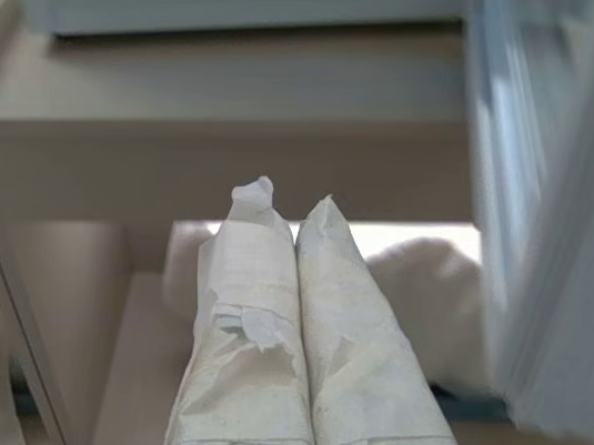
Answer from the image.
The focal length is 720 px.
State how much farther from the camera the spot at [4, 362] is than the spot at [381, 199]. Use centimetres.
27.8cm
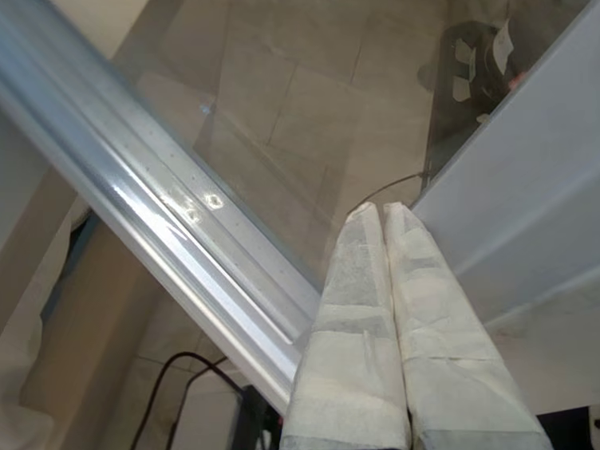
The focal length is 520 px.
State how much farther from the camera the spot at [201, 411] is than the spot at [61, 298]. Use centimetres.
27.8cm
